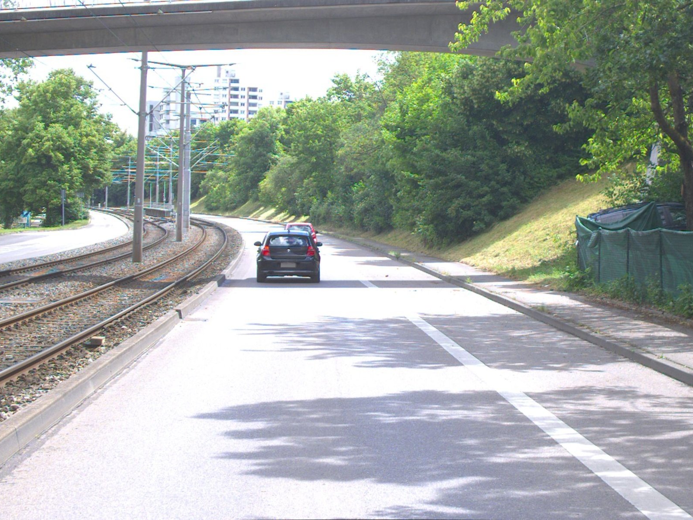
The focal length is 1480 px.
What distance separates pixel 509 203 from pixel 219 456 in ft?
158

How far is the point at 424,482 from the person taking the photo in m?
9.32

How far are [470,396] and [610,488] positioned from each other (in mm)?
5148

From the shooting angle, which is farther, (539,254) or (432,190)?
(432,190)

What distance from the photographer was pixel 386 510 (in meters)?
8.42

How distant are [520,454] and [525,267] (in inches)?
1365

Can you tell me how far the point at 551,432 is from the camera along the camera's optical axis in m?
11.7

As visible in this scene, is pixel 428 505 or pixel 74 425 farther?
pixel 74 425

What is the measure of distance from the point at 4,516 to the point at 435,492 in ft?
8.46

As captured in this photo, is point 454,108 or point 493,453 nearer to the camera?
point 493,453

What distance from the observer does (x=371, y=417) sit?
41.6 feet

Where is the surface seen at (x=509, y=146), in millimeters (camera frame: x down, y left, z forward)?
(-4444, -6411, 58455)

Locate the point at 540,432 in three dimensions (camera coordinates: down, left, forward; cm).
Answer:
(135, -152, 1163)

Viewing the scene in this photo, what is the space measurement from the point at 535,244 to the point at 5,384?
36173mm

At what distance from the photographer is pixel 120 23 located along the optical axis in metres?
40.5

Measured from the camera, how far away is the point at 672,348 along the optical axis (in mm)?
18742

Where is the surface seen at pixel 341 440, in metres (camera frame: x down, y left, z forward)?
(1.35, 0.03, 11.19)

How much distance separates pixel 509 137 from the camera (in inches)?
2322

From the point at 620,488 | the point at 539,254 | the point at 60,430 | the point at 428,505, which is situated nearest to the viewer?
the point at 428,505

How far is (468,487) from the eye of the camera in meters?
9.17

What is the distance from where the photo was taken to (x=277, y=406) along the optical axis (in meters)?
13.2

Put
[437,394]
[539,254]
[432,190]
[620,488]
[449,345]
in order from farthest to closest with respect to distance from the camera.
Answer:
[432,190] → [539,254] → [449,345] → [437,394] → [620,488]

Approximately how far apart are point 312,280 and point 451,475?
98.6ft
